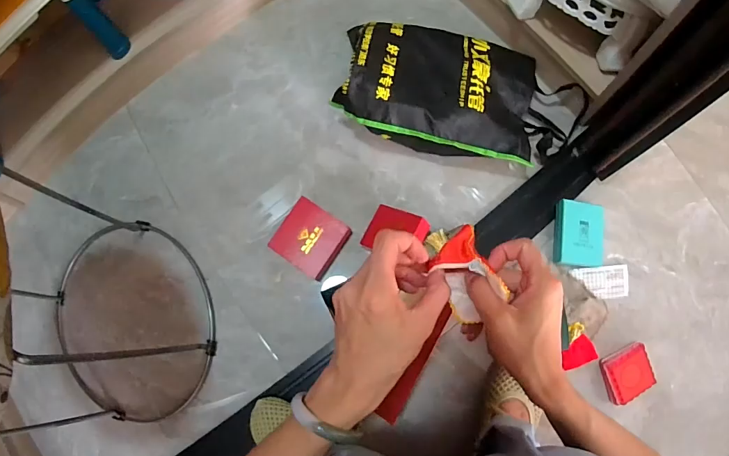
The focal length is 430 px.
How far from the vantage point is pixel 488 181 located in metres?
0.68

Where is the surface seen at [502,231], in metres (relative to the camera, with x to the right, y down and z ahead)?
(0.215, 0.007, 0.647)

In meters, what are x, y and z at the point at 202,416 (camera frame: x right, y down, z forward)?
(-0.268, 0.303, 0.610)

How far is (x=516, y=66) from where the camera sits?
66.1cm

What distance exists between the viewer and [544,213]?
654 mm

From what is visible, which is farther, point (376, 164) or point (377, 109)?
point (376, 164)

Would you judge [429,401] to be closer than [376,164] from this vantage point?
Yes

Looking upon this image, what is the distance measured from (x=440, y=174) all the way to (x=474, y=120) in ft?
0.39

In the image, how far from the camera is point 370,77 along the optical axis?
57.9 centimetres

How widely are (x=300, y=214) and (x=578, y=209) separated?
438 millimetres

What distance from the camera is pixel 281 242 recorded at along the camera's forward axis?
65.3 cm

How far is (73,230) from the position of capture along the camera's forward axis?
0.68 m

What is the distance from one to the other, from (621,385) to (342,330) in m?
0.51

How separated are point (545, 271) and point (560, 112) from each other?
0.50 meters

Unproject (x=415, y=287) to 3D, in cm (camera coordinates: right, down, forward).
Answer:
(4.4, 5.2, 37.0)

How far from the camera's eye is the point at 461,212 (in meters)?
0.68

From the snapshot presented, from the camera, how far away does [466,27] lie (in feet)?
2.46

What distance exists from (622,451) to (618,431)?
0.79 inches

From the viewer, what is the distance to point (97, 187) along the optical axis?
0.70 metres

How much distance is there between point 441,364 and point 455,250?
1.111ft
